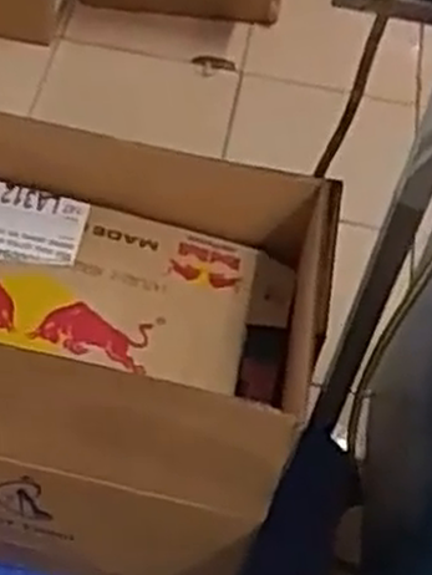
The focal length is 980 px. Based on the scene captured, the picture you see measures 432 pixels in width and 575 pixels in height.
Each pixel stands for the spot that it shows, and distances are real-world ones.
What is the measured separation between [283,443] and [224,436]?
0.047 meters

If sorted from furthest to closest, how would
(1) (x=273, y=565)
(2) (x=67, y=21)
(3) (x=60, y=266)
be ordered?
(2) (x=67, y=21)
(1) (x=273, y=565)
(3) (x=60, y=266)

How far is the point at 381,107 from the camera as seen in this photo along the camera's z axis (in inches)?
82.68

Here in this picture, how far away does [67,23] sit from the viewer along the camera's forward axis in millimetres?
2136

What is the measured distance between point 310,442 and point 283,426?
37.9cm

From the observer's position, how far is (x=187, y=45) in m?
2.215

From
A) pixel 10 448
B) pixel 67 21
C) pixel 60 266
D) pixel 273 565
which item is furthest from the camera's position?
pixel 67 21

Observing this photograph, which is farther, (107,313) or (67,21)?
(67,21)

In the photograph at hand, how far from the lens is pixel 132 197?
991 mm

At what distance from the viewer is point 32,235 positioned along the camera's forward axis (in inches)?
38.12

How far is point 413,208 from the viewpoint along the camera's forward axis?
956 mm

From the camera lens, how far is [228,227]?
100.7 centimetres

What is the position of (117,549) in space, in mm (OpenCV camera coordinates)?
(-97, 260, 947)

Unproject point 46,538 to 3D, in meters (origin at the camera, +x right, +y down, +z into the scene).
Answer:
(-0.172, 0.254, 0.964)

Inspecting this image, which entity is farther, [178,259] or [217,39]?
[217,39]

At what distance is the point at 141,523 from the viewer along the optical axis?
89.2 centimetres

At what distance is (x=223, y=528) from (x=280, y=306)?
230 millimetres

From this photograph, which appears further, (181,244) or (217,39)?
(217,39)

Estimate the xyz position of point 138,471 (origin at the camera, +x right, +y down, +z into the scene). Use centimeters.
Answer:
(-6.7, 15.9, 83.9)

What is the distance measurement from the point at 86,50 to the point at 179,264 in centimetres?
130.6

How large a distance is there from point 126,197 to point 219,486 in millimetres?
324

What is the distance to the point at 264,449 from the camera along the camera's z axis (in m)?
0.786

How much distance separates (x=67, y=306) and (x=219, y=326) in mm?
147
